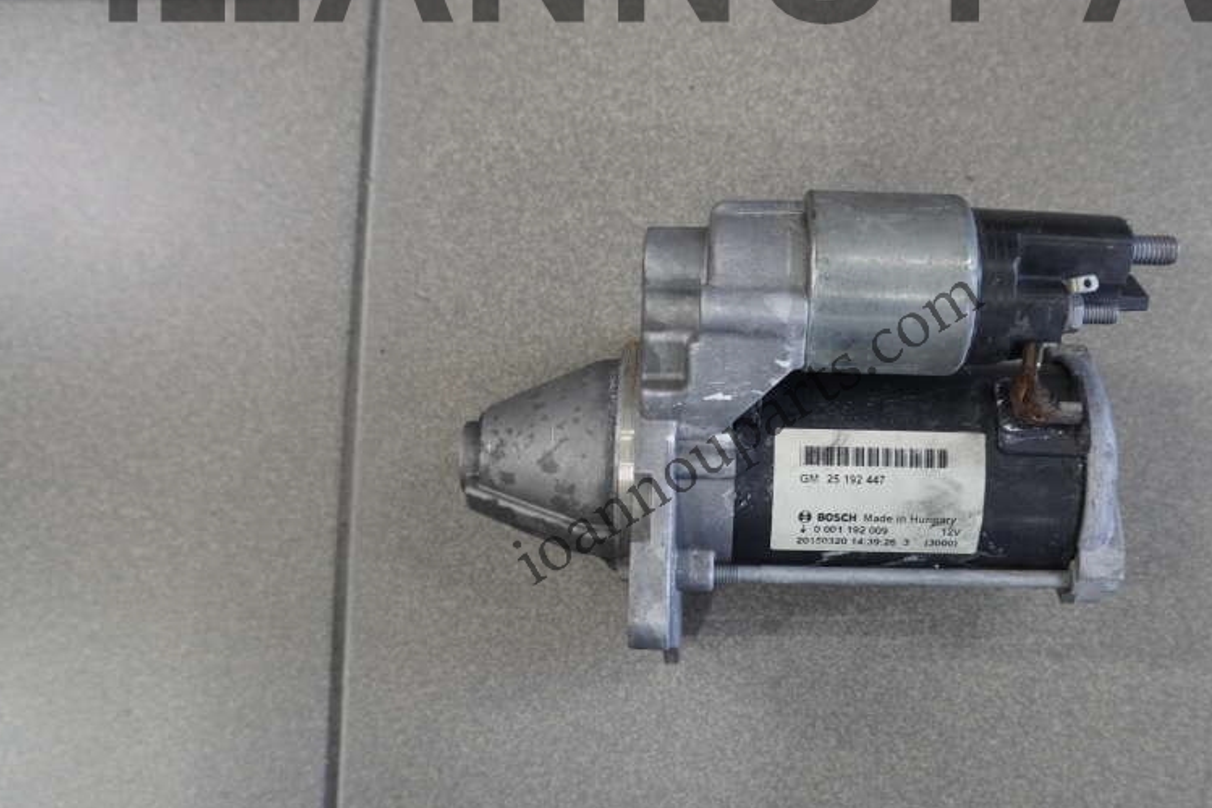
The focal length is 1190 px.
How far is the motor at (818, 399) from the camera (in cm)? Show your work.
Endpoints: (458, 479), (1103, 386)
Physical span ≈ 18.0 cm
Span in pixels = √((1103 - 458)² + (479 - 386)²) = 652 px
Depth = focal length × physical span / span in pixels = 1190 × 18.0 / 652 = 32.9 cm
